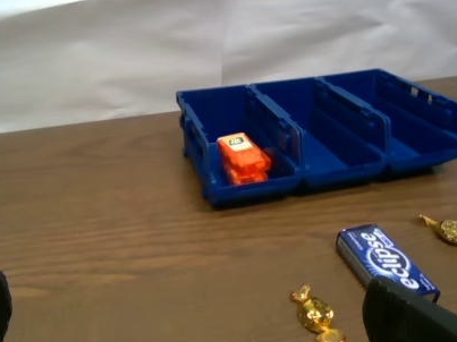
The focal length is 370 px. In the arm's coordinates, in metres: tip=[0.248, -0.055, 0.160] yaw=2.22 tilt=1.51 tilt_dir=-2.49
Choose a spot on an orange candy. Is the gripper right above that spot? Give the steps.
Orange candy: at (246, 161)
Where the gripper would land: below the picture
Offset right in the picture ≈ 0.049 m
Offset up in the picture ≈ 0.282 m
Picture right, in the arm's axes = (cos(yaw), sin(yaw)) = (cos(2.22), sin(2.22)) = (-0.605, 0.797)
Picture up, in the arm's axes = (-sin(yaw), cos(yaw)) = (-0.797, -0.605)
Move = offset right × picture right + offset up × picture up = 0.049 × (-0.605, 0.797) + 0.282 × (-0.797, -0.605) = (-0.254, -0.132) m
New position = tip + move = (0.248, -0.055) + (-0.254, -0.132) = (-0.006, -0.187) m
Distance to move = √((-0.254)² + (-0.132)²) = 0.286 m
Lined up (within 0.02 m)? 0.286 ≥ 0.02, so no
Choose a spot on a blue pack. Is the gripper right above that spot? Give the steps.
Blue pack: at (370, 251)
Where the gripper would land: below the picture
Offset right in the picture ≈ 0.141 m
Offset up in the picture ≈ 0.168 m
Picture right, in the arm's axes = (cos(yaw), sin(yaw)) = (cos(2.22), sin(2.22)) = (-0.605, 0.797)
Picture up, in the arm's axes = (-sin(yaw), cos(yaw)) = (-0.797, -0.605)
Move = offset right × picture right + offset up × picture up = 0.141 × (-0.605, 0.797) + 0.168 × (-0.797, -0.605) = (-0.219, 0.011) m
New position = tip + move = (0.248, -0.055) + (-0.219, 0.011) = (0.029, -0.044) m
Distance to move = √((-0.219)² + 0.011²) = 0.219 m
Lined up (within 0.02 m)? 0.219 ≥ 0.02, so no
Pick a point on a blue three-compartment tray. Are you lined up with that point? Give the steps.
Blue three-compartment tray: at (349, 127)
Where the gripper would land: below the picture
Offset right in the picture ≈ 0.178 m
Offset up in the picture ≈ 0.349 m
Picture right, in the arm's axes = (cos(yaw), sin(yaw)) = (cos(2.22), sin(2.22)) = (-0.605, 0.797)
Picture up, in the arm's axes = (-sin(yaw), cos(yaw)) = (-0.797, -0.605)
Move = offset right × picture right + offset up × picture up = 0.178 × (-0.605, 0.797) + 0.349 × (-0.797, -0.605) = (-0.386, -0.069) m
New position = tip + move = (0.248, -0.055) + (-0.386, -0.069) = (-0.138, -0.124) m
Distance to move = √((-0.386)² + (-0.069)²) = 0.392 m
Lined up (within 0.02 m)? 0.392 ≥ 0.02, so no
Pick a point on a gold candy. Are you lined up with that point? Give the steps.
Gold candy: at (314, 309)
Where the gripper would land: below the picture
Offset right in the picture ≈ 0.087 m
Offset up in the picture ≈ 0.121 m
Picture right, in the arm's axes = (cos(yaw), sin(yaw)) = (cos(2.22), sin(2.22)) = (-0.605, 0.797)
Picture up, in the arm's axes = (-sin(yaw), cos(yaw)) = (-0.797, -0.605)
Move = offset right × picture right + offset up × picture up = 0.087 × (-0.605, 0.797) + 0.121 × (-0.797, -0.605) = (-0.149, -0.004) m
New position = tip + move = (0.248, -0.055) + (-0.149, -0.004) = (0.099, -0.059) m
Distance to move = √((-0.149)² + (-0.004)²) = 0.149 m
Lined up (within 0.02 m)? 0.149 ≥ 0.02, so no
